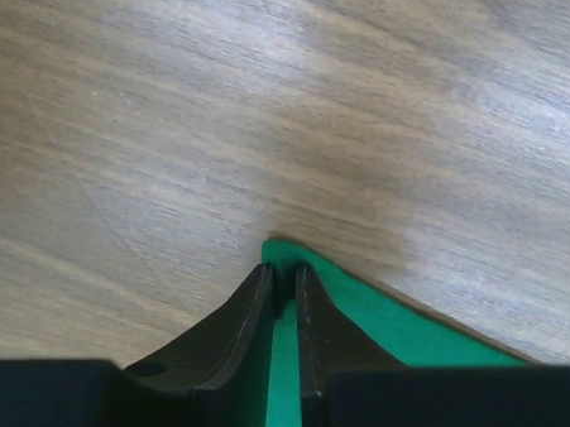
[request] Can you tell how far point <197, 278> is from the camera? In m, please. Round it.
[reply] roughly 0.16 metres
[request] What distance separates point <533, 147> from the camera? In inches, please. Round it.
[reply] roughly 5 inches
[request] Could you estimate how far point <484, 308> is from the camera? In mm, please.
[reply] roughly 150 millimetres
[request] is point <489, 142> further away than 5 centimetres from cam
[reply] yes
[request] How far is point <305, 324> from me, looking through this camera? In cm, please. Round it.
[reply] roughly 10 centimetres
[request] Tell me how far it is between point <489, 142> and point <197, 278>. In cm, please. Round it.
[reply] roughly 10 centimetres
